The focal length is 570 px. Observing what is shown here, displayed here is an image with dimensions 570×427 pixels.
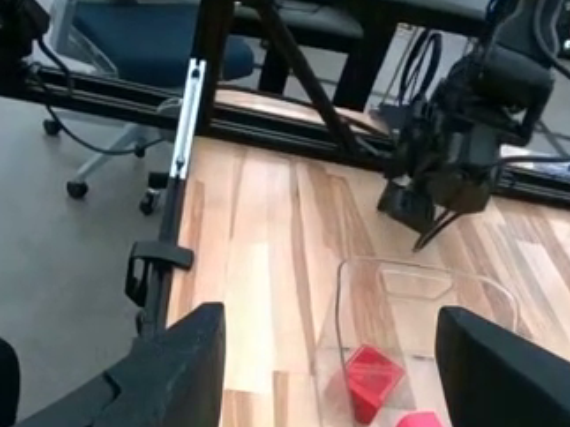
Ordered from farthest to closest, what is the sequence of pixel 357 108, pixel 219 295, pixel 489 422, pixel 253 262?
pixel 357 108
pixel 253 262
pixel 219 295
pixel 489 422

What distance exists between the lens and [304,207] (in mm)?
730

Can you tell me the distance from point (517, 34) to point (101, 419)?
586mm

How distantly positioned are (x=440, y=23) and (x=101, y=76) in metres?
0.724

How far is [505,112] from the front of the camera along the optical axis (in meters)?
0.582

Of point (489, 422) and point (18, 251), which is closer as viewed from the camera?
point (489, 422)

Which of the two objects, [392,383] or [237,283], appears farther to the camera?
[237,283]

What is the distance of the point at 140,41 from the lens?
68.12 inches

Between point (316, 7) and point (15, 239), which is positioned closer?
point (316, 7)

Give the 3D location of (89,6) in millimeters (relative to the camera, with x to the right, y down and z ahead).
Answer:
(-627, -662, 1840)

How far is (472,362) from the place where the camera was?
90 mm

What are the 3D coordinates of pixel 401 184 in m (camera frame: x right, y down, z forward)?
(0.138, -0.034, 0.681)

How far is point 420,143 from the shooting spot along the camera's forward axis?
0.683 metres

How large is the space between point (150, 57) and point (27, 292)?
762 millimetres

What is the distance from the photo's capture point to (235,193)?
71.6cm

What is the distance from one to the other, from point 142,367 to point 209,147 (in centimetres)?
72.0

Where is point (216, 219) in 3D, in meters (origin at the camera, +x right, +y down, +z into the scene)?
(-0.080, 0.008, 0.665)

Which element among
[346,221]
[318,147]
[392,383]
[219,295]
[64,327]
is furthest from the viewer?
[64,327]

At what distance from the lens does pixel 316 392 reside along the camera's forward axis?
504mm

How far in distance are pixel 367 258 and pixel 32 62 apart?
51.9 cm

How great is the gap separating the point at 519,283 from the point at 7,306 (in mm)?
1371

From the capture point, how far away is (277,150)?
2.703ft

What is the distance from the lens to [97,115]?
0.792 meters
